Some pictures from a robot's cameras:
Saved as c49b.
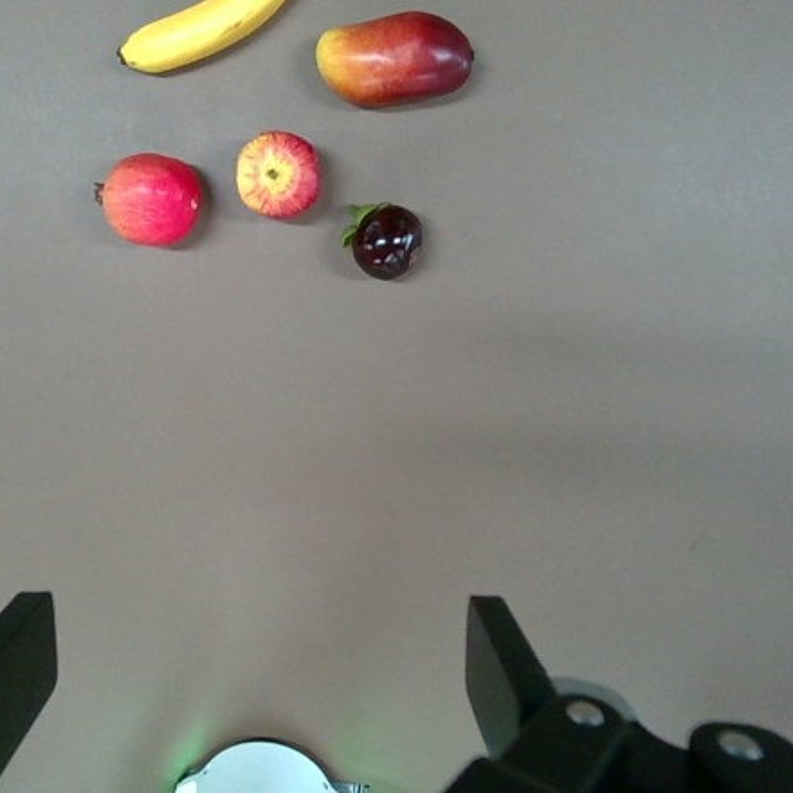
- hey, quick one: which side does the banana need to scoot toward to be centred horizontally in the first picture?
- right
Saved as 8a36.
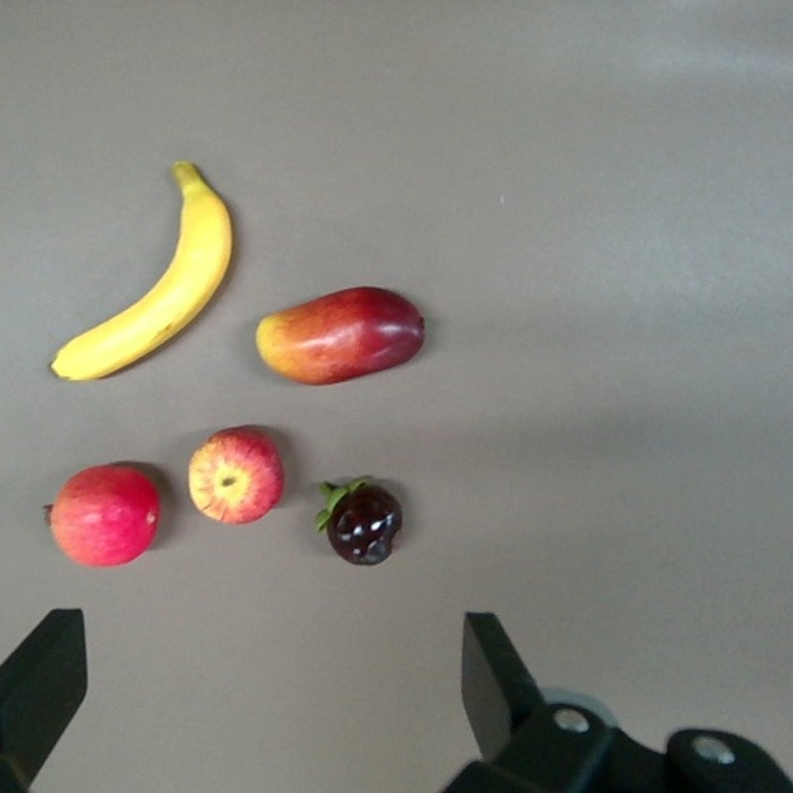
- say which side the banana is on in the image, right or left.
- left
